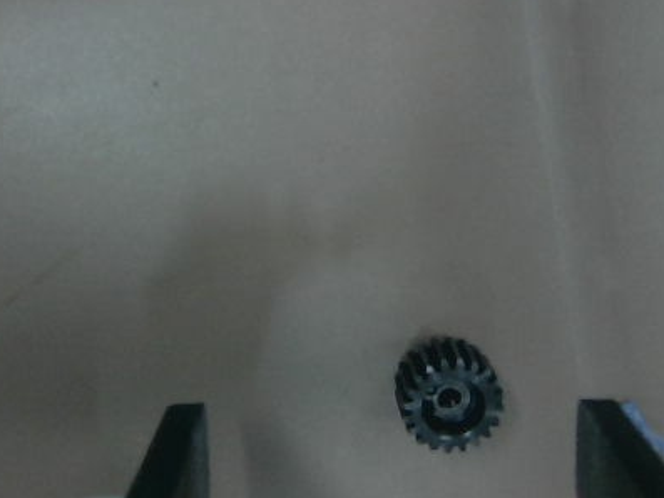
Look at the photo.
Relative to the gripper, the small black toothed gear is on the right.
The distance from the camera to the small black toothed gear is 16.7 cm.
